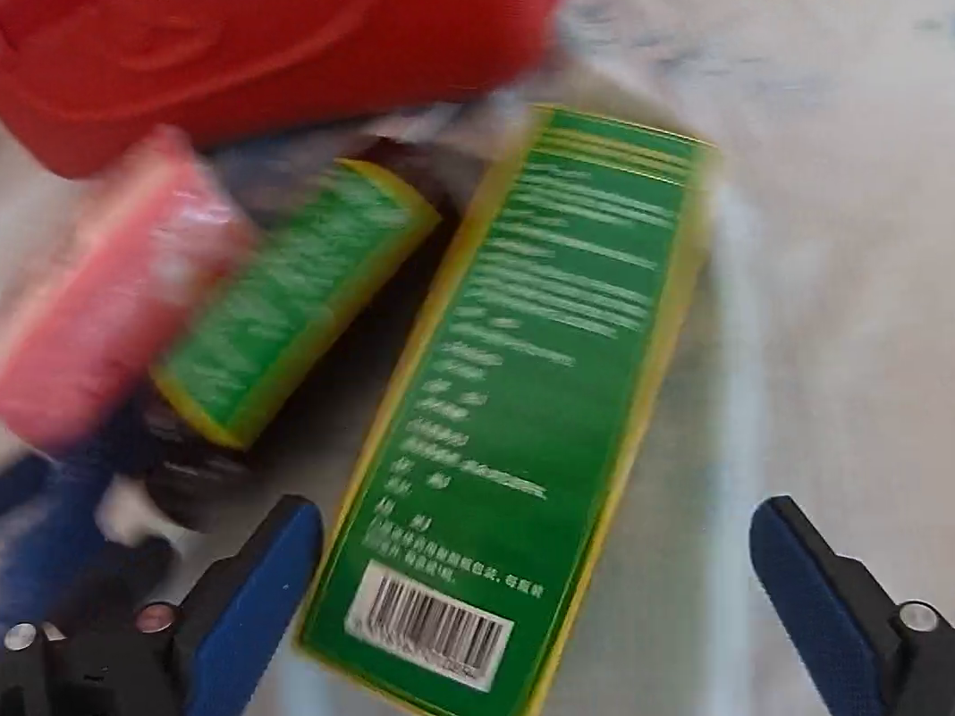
<question>Give me the width of the green box, please. Measure in cm. Tell me briefly.</question>
<answer>Close to 5.3 cm.</answer>
<question>The green box and the bottle: which one is nearer to the camera? Tell me briefly.</question>
<answer>The green box is nearer.</answer>
